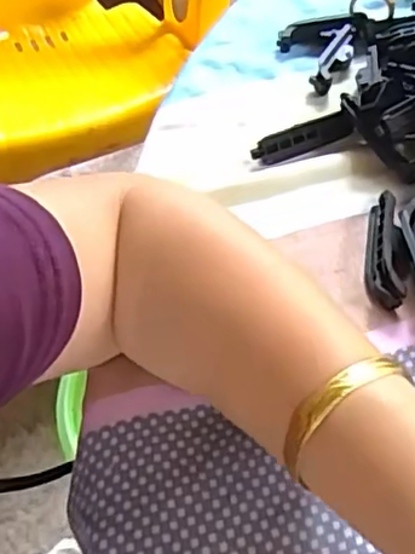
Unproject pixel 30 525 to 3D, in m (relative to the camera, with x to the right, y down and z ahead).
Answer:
(-0.251, 0.355, 1.140)

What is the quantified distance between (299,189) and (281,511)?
0.598 ft

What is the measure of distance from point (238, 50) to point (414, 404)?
13.71 inches

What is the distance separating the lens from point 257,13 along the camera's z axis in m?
0.544

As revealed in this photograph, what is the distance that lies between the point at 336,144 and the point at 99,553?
10.08 inches

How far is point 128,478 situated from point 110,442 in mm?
18

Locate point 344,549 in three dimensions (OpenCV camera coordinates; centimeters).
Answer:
(5.3, 10.3, 28.3)

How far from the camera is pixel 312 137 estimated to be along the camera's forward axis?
16.55 inches

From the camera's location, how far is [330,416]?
0.770 feet

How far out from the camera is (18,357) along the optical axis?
267 mm

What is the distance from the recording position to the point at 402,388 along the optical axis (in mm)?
242

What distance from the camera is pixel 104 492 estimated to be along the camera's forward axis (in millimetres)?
307

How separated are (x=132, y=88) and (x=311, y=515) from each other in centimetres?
104.5

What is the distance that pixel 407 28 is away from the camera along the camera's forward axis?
0.474 metres

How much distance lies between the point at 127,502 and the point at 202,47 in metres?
0.329

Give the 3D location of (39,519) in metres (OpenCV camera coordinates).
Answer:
(-0.241, 0.348, 1.143)

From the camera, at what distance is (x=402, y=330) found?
1.104 feet

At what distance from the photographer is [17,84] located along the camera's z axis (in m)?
1.308
